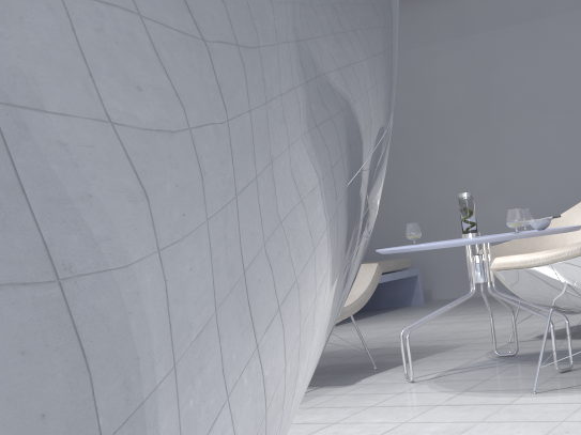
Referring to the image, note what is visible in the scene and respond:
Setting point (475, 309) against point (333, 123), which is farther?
point (475, 309)

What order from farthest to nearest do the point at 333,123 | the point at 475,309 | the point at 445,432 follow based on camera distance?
the point at 475,309 → the point at 445,432 → the point at 333,123

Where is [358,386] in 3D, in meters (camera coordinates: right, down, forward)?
(0.27, 0.68, 3.77)

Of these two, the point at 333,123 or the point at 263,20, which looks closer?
the point at 263,20

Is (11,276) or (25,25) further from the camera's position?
(11,276)

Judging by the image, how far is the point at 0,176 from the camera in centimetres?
22

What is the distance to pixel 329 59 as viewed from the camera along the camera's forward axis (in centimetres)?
32

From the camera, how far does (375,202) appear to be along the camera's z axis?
460mm

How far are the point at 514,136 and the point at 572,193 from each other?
666 millimetres

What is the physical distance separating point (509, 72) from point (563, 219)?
3067 millimetres

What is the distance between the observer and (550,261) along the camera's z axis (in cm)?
292

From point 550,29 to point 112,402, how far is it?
7639 millimetres

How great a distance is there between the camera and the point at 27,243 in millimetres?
229

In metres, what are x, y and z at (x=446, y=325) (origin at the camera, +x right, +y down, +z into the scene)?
(0.95, 0.66, 5.76)

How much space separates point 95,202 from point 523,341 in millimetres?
4495

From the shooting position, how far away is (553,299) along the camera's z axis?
3093mm

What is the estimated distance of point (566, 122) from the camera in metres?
7.43

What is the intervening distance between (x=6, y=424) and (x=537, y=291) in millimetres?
2975

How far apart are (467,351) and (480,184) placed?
3563 millimetres

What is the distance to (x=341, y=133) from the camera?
36 cm

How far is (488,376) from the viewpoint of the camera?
11.9ft

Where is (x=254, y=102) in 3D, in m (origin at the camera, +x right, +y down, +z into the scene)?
(-0.01, -0.03, 0.28)

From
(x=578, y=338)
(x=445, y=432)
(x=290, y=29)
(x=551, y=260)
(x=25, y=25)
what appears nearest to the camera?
(x=25, y=25)
